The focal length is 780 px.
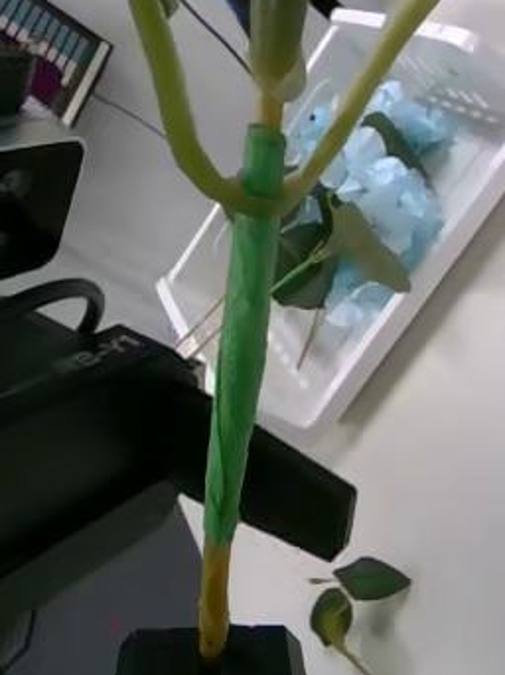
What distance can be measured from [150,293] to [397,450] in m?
1.970

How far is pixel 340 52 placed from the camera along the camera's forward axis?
806mm

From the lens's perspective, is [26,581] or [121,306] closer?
[26,581]

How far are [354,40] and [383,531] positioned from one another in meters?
0.487

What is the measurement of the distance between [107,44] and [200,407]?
2069 millimetres

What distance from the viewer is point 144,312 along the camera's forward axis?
8.455 ft

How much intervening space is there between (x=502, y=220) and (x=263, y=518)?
50.4 centimetres

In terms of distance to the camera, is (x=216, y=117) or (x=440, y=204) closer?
(x=440, y=204)

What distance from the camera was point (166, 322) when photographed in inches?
102.73

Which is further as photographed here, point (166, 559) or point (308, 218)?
point (166, 559)

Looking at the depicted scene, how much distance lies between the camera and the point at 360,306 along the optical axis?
687mm

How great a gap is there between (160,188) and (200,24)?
0.511 meters

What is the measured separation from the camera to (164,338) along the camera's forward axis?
2621 millimetres

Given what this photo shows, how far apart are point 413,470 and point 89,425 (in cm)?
45.8

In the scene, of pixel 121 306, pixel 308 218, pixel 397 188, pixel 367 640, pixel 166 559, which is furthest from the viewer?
pixel 121 306

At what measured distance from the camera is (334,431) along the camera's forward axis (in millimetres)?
725

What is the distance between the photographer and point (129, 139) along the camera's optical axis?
7.517 feet

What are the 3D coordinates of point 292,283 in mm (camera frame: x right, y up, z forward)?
(36, 51, 720)

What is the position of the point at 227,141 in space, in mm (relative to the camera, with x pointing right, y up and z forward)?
(-78, 622, 2410)

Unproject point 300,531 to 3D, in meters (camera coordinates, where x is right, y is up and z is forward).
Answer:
(0.013, -0.053, 0.220)

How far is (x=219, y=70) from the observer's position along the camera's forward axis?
7.557 ft

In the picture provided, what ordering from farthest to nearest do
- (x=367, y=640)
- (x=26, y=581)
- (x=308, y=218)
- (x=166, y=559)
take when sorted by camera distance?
(x=166, y=559) > (x=308, y=218) > (x=367, y=640) > (x=26, y=581)

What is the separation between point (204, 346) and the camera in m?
0.742
